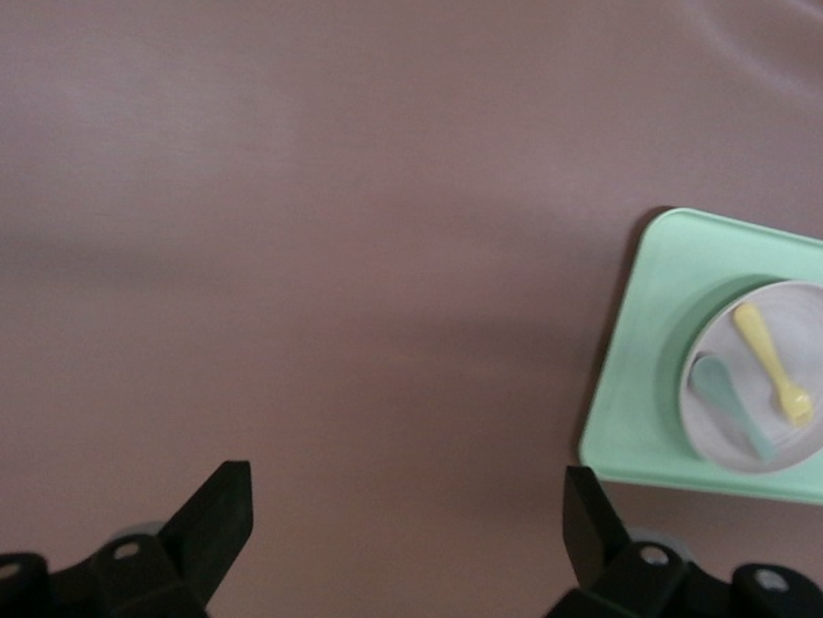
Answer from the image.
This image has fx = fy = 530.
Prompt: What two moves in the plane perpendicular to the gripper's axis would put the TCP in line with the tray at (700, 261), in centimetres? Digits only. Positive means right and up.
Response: 24.8, 6.5

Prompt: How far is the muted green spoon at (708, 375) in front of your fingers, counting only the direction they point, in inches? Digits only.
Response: 13.3

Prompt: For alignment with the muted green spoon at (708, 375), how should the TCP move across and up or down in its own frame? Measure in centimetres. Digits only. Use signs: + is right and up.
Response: 26.5, -4.4

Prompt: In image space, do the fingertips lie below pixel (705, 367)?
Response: yes

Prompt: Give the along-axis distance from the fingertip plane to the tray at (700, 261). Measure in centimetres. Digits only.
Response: 32.8

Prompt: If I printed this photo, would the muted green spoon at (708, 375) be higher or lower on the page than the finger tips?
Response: higher

